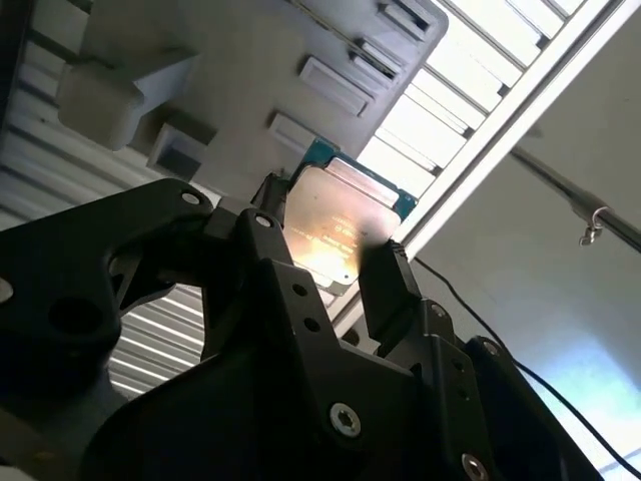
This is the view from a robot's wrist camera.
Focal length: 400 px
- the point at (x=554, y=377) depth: 176.9 centimeters
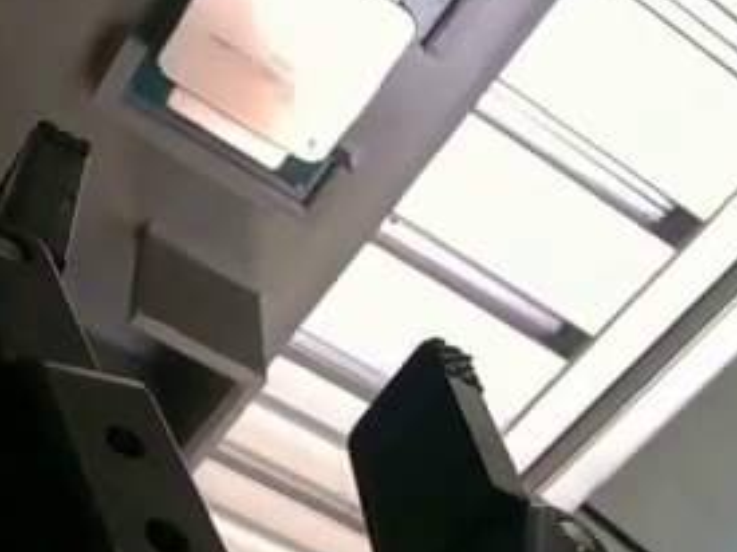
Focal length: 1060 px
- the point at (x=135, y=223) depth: 24.6 centimeters
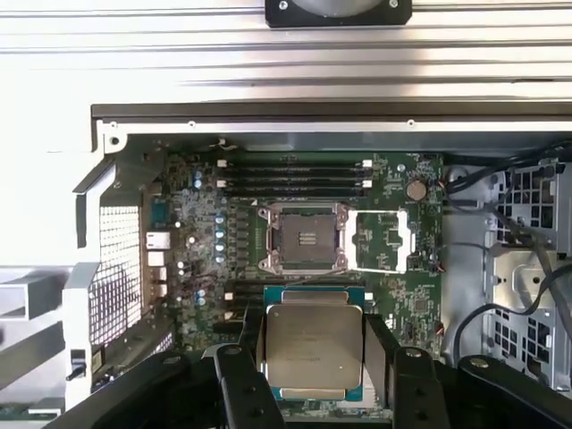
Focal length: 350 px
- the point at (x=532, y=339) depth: 32.6 centimeters
